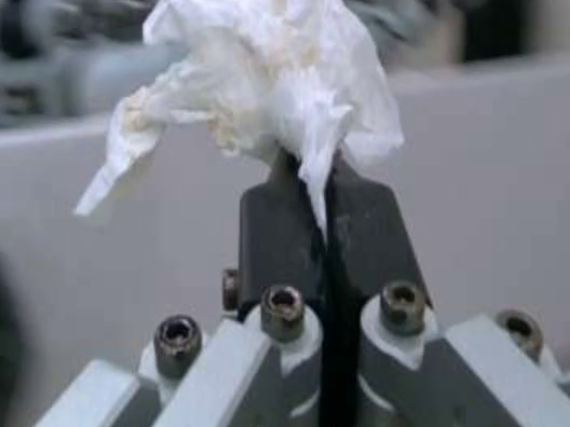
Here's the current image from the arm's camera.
The segment joining the tissue located at x=260, y=55 and the spot at pixel x=514, y=52 has a length of 154 centimetres.
From the viewpoint of this photo, the tissue located at x=260, y=55 is 13 centimetres away.
From the camera's viewpoint, the closer of the spot at pixel x=420, y=150 and the spot at pixel x=110, y=85 is the spot at pixel x=420, y=150.
Weighing the spot at pixel x=514, y=52 against the spot at pixel x=106, y=303 for camera distance, the nearer is the spot at pixel x=106, y=303.
Between the spot at pixel x=197, y=255 and the spot at pixel x=420, y=150, the distance is 31 centimetres.
Of the spot at pixel x=540, y=114 and the spot at pixel x=163, y=175, nearest the camera position is the spot at pixel x=163, y=175.
Relative to the camera, the spot at pixel x=197, y=255 sits at a depth of 61 centimetres.
